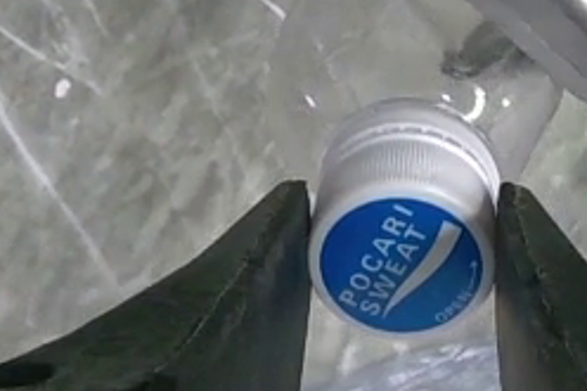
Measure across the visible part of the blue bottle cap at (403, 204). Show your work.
True size: about 3.6 cm
Edges: (397, 335), (409, 101)
Size in pixels = sqrt((409 - 397)^2 + (335 - 101)^2) = 234 px
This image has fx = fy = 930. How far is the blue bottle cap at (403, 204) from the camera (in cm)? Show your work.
Depth = focal length * true size / size in pixels = 930 * 3.6 / 234 = 14.3 cm
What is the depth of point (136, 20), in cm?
39.5
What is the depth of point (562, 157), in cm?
53.6
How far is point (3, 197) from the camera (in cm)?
38.7
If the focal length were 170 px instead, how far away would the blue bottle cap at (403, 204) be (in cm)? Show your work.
Depth = focal length * true size / size in pixels = 170 * 3.6 / 234 = 2.6 cm
